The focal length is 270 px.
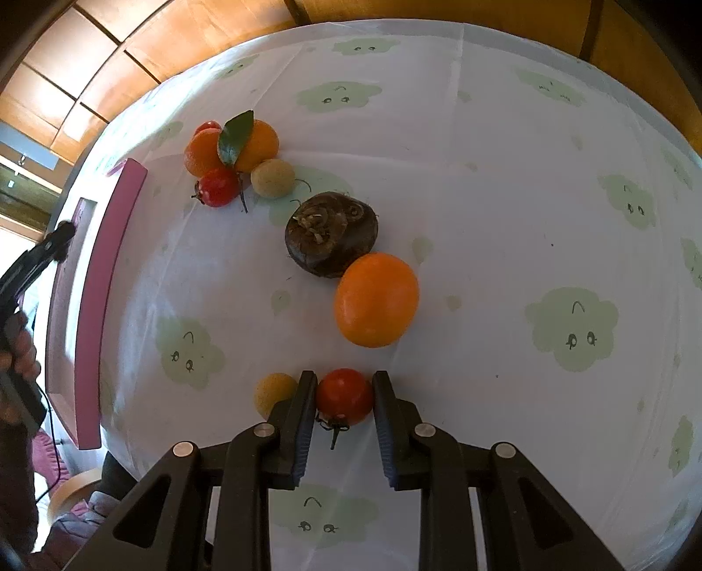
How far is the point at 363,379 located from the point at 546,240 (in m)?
0.12

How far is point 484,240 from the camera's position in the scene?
121 mm

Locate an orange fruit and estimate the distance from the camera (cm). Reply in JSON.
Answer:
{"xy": [376, 300], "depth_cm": 10.1}

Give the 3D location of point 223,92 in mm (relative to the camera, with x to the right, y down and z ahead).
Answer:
(-133, -235, 203)

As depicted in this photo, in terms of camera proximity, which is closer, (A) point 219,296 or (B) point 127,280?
(A) point 219,296

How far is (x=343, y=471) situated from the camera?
0.12 meters

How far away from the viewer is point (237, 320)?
14.5cm

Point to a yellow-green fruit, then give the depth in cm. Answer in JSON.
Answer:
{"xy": [272, 178], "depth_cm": 13.6}

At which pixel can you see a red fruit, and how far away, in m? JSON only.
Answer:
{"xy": [218, 186], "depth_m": 0.146}

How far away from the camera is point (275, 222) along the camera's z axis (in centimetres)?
15.1

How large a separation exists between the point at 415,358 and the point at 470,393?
31 millimetres

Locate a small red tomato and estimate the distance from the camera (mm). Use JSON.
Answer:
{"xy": [344, 395], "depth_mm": 104}

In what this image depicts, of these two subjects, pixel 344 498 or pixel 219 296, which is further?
pixel 219 296

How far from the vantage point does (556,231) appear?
11.1 cm

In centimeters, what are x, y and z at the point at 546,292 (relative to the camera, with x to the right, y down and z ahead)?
(10.1, -0.7, 10.8)

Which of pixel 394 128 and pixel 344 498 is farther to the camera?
pixel 394 128

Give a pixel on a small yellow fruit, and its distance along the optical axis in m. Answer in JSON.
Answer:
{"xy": [273, 392], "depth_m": 0.116}

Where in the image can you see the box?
[94,308]

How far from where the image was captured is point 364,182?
0.466 ft

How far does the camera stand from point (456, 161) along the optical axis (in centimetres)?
13.1

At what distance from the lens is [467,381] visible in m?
0.11

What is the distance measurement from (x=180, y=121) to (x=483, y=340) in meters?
0.36

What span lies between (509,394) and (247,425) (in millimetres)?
136
